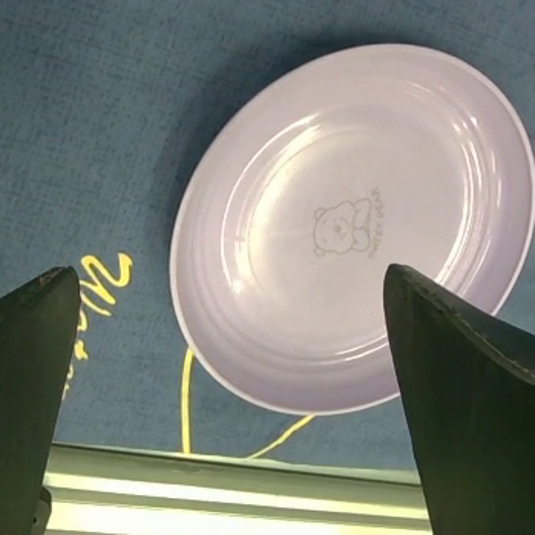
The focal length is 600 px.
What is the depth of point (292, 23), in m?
0.271
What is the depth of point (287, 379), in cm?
32.9
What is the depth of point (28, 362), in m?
0.112
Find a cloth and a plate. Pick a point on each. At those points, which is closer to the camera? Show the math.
Cloth: at (14, 46), depth ≈ 24.3 cm
Plate: at (382, 157), depth ≈ 30.7 cm
Compare the depths: 24.3 < 30.7
Answer: cloth
